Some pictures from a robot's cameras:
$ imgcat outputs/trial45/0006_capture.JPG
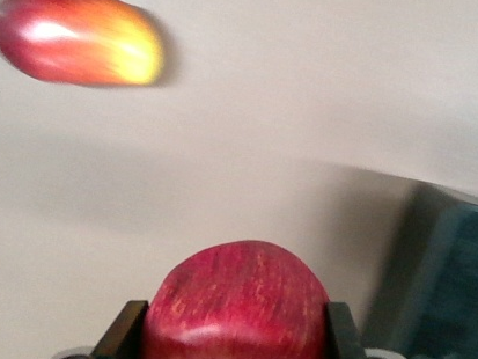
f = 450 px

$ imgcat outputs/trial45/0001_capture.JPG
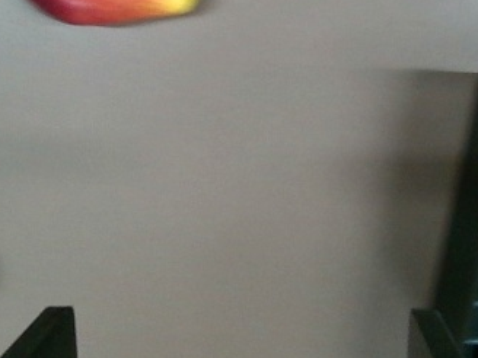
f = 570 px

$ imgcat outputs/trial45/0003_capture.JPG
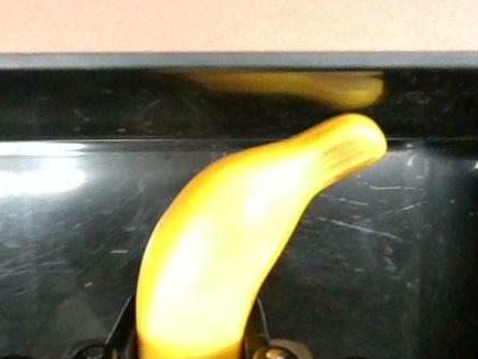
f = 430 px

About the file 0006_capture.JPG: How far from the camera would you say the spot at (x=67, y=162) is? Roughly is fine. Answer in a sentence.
The spot at (x=67, y=162) has a depth from the camera of 15 inches.
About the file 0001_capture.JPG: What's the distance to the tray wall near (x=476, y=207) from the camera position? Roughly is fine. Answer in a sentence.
The camera's distance to the tray wall near (x=476, y=207) comes out to 15 inches.
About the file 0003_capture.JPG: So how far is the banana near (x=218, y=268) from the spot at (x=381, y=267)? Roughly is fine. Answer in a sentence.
The direct distance between the banana near (x=218, y=268) and the spot at (x=381, y=267) works out to 4 inches.
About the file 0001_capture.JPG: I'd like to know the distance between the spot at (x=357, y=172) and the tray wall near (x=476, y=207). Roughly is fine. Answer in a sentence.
The spot at (x=357, y=172) and the tray wall near (x=476, y=207) sit about 4 inches from each other.
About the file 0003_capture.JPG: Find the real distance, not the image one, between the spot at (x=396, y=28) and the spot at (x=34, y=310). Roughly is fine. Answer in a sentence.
The estimated distance from the spot at (x=34, y=310) to the spot at (x=396, y=28) is 8 inches.
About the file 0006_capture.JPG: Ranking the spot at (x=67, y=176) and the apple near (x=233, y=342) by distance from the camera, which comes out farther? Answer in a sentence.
From the camera's viewpoint, the farther of the spot at (x=67, y=176) and the apple near (x=233, y=342) is the spot at (x=67, y=176).
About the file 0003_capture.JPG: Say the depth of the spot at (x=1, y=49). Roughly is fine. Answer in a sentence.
From where the picture was taken, the spot at (x=1, y=49) is about 7 inches away.
